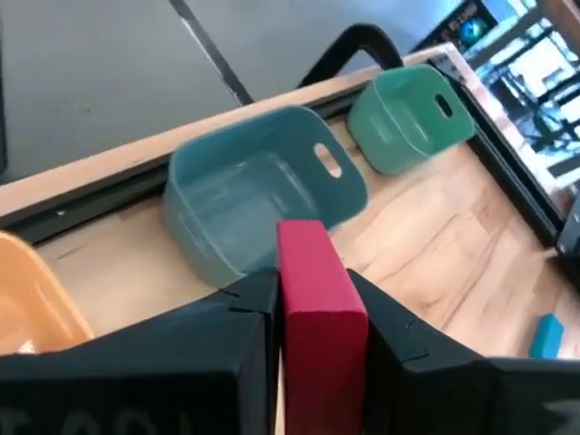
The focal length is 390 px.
Question: Find a red block. Give the pixel, then the depth in millimetres.
Answer: x=319, y=317, 71 mm

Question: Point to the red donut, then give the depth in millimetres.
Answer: Can't see any red donut.

Question: the depth at the spot at x=204, y=167?
Answer: 295 mm.

Question: What's the camera depth reading for the spot at x=373, y=138?
Answer: 419 mm.

